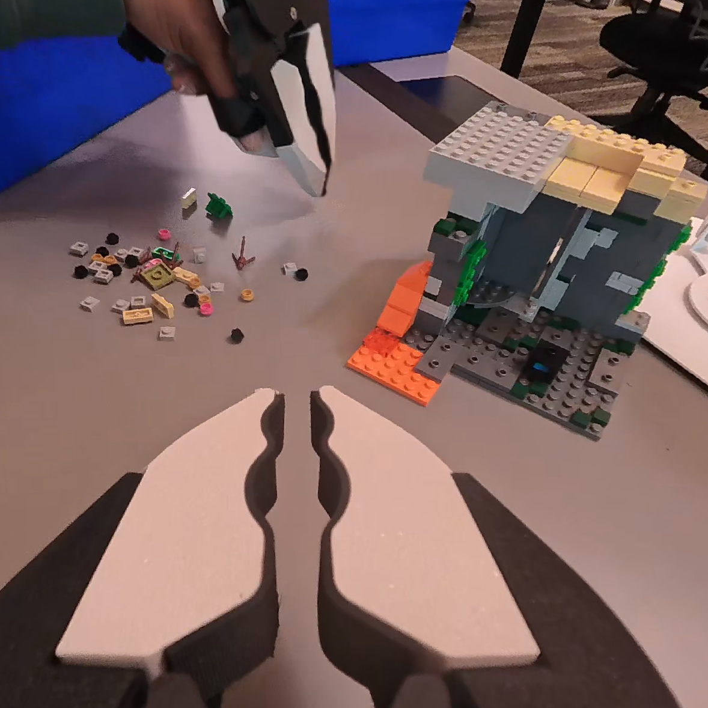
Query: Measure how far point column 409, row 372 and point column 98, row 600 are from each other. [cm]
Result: 21.6cm.
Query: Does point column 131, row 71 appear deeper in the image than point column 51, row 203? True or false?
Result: True.
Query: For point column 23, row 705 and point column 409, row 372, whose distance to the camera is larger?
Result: Point column 409, row 372.
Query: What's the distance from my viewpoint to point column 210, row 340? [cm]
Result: 26.8cm.
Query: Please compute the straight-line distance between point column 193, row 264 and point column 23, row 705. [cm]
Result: 29.4cm.
